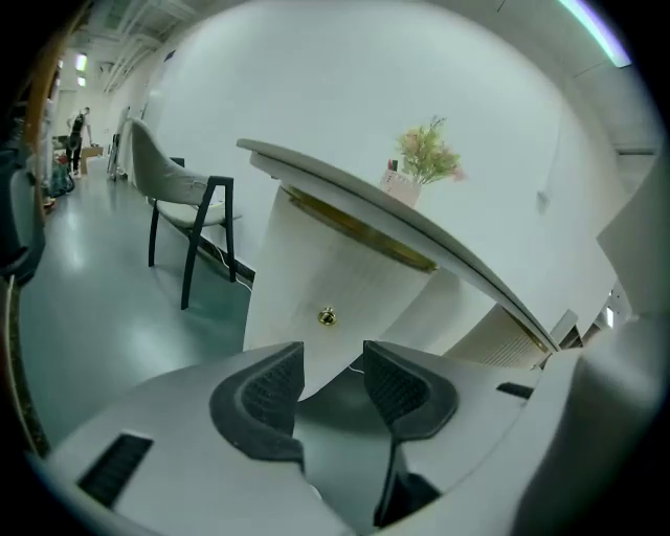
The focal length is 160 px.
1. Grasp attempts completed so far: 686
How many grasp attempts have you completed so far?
You have completed 686 grasp attempts so far.
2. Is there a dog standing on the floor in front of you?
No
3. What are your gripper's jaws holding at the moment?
Your gripper's jaws are open and holding nothing.
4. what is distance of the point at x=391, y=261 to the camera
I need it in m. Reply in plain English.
It's 0.199 m away.
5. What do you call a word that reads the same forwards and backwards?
A palindrome
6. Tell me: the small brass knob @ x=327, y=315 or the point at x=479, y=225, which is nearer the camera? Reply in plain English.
The small brass knob @ x=327, y=315 is closer.
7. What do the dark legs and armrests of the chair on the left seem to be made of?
Black metal or painted wood
